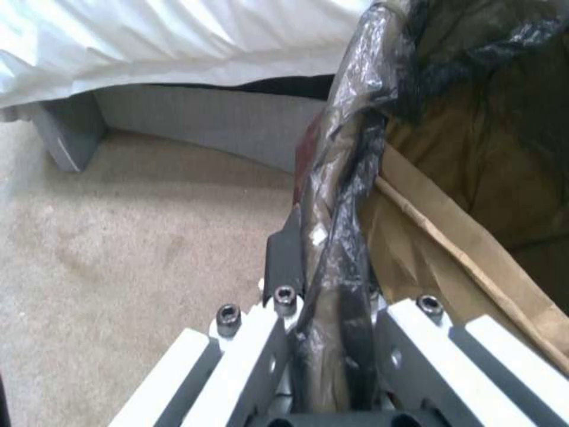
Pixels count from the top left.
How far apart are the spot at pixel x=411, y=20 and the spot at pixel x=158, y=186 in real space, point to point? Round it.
Close to 0.67 meters.

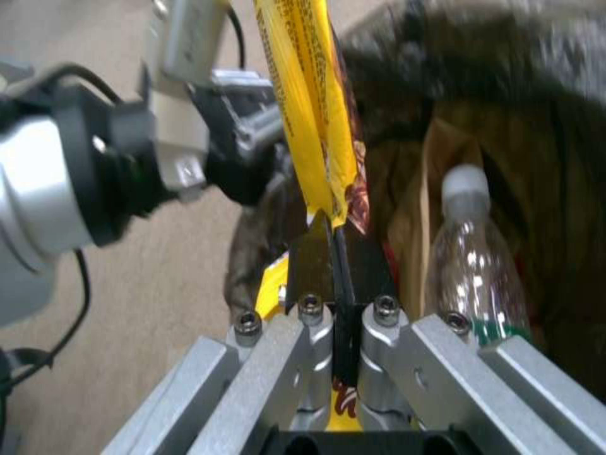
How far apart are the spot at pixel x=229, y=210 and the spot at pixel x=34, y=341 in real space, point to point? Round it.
Close to 0.61 meters.

